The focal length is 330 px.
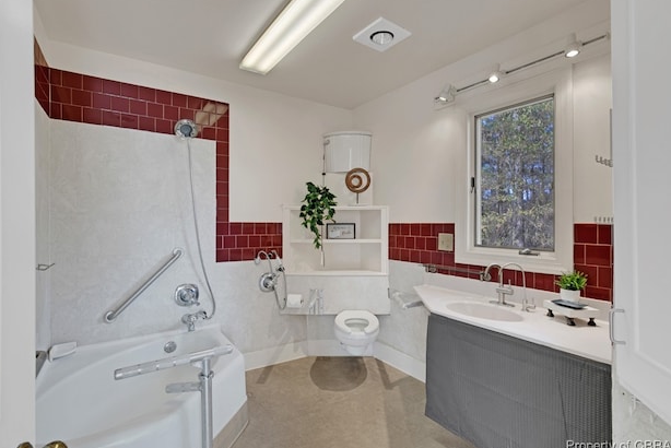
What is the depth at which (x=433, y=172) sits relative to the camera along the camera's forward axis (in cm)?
267

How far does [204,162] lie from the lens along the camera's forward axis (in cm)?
270

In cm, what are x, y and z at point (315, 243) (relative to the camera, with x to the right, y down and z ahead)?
(-19, 18, 299)

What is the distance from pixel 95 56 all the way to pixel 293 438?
2.89m

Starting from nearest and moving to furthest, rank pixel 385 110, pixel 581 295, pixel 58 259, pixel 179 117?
pixel 581 295
pixel 58 259
pixel 179 117
pixel 385 110

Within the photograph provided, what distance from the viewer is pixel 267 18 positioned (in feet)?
6.28

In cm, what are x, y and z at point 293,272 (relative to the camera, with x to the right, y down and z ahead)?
(-39, 45, 304)

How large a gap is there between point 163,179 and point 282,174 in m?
1.02

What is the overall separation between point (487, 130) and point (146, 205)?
2.60 metres

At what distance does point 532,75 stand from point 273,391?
284cm

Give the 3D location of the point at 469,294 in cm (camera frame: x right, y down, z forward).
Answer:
(96, 51, 234)

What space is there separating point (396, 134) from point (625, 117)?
89.3 inches

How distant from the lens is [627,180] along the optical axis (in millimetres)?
796

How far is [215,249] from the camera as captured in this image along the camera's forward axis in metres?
2.75

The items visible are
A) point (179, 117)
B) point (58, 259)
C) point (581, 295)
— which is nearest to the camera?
point (581, 295)

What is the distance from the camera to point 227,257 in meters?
2.80

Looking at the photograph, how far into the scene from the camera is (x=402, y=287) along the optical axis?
9.49ft

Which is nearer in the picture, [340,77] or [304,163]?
[340,77]

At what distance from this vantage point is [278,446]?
6.29 ft

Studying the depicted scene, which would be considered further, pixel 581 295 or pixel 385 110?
pixel 385 110

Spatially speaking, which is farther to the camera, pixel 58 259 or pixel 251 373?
pixel 251 373

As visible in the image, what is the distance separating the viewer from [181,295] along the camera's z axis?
2552mm

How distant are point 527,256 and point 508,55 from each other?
1323mm
